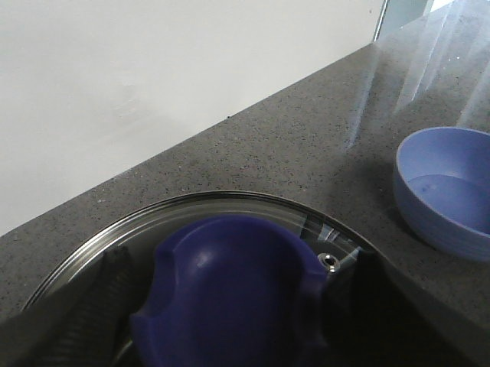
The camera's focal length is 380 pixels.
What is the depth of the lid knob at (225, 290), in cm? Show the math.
Real size ≈ 4.6 cm
Endpoints: (150, 290), (312, 290)
Size in the image = 312 - 150 = 162 px
Distance = focal length * real size / size in the image = 380 * 4.6 / 162 = 10.8 cm
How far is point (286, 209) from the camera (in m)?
0.207
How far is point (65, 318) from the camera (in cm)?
7.3
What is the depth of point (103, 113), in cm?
36.2
